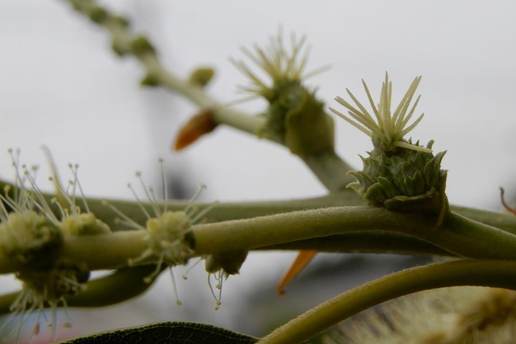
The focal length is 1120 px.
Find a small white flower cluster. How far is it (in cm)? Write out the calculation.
Position in the image: (164, 229)
Opposite edges: (159, 159), (178, 304)
Size in pixels = √((178 − 159)² + (304 − 159)²) = 146 px
Actual size ≈ 1.3 cm
Depth = focal length × actual size / size in pixels = 1120 × 1.3 / 146 = 10.0 cm
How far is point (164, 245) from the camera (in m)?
0.101
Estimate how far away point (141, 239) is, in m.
0.102
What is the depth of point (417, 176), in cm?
10.5
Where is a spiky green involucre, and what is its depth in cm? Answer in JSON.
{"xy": [403, 180], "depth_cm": 10.6}
